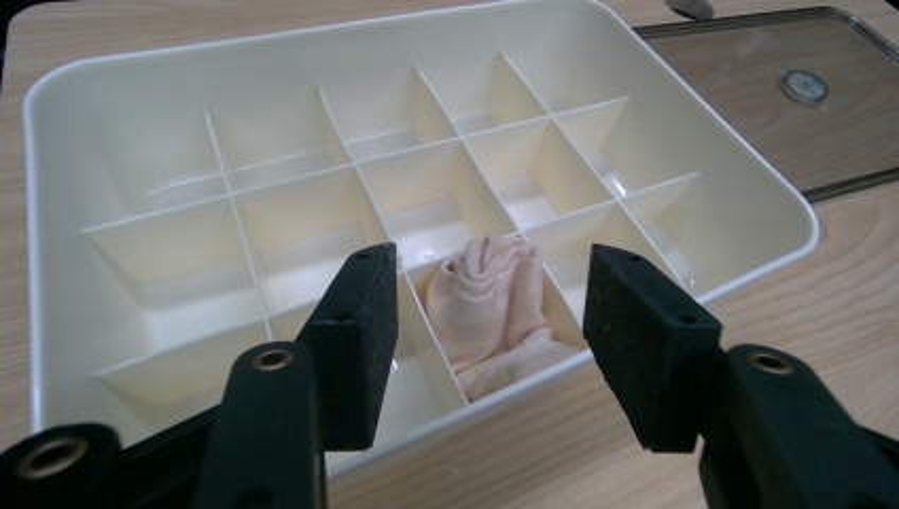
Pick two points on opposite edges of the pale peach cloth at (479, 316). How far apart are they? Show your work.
Real span ~ 4.9 cm
Edges: (437, 336), (541, 289)
Span in pixels = sqrt((541 - 437)**2 + (336 - 289)**2) = 114 px
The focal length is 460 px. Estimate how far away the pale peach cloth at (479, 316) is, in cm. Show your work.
Distance = focal length * real span / span in pixels = 460 * 4.9 / 114 = 19.8 cm
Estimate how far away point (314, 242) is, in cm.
25.1
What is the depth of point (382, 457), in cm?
12.8
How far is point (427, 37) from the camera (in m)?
0.259
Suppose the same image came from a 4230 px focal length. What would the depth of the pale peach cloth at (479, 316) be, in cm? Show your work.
Distance = focal length * real span / span in pixels = 4230 * 4.9 / 114 = 181.8 cm
